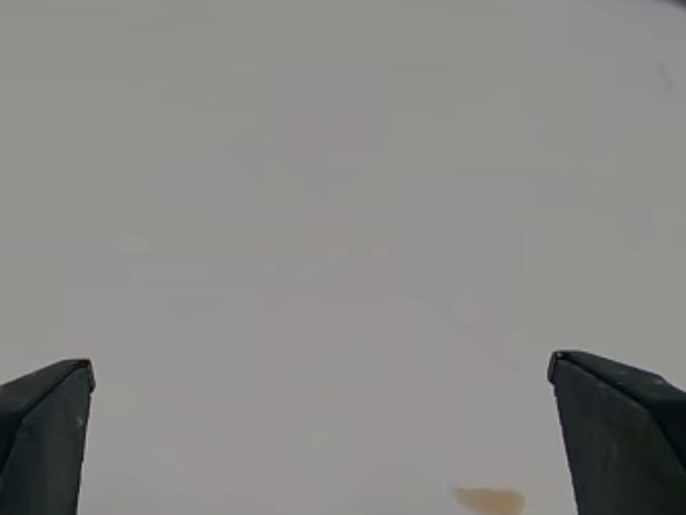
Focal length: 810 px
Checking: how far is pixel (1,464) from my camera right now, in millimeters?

85

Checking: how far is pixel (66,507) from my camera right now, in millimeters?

105

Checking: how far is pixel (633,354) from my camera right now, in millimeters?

249

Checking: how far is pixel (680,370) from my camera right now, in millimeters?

245

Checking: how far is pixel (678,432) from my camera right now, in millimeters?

98

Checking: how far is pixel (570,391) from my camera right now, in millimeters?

121

